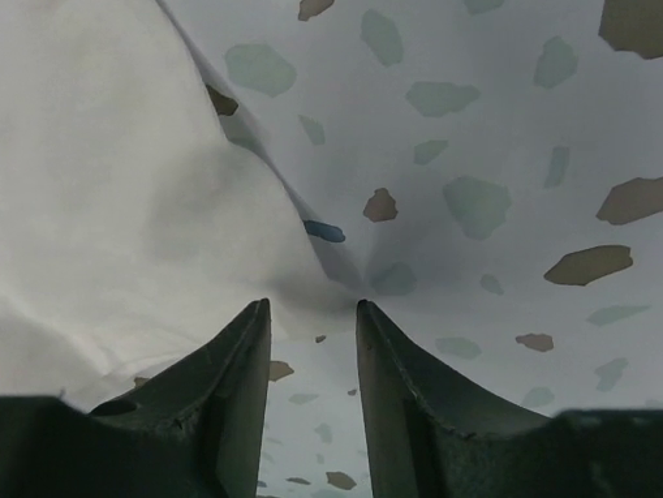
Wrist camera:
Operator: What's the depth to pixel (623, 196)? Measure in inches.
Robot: Depth: 4.5 in.
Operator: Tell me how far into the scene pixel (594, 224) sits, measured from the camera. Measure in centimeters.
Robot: Its depth is about 12.1 cm.
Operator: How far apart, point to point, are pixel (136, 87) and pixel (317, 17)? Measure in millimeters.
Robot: The distance is about 48 mm.
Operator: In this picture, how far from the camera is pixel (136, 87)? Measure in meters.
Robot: I'd say 0.119 m.
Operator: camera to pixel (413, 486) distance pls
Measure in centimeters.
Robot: It's 6.7 cm away.
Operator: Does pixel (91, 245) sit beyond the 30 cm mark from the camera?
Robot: nope
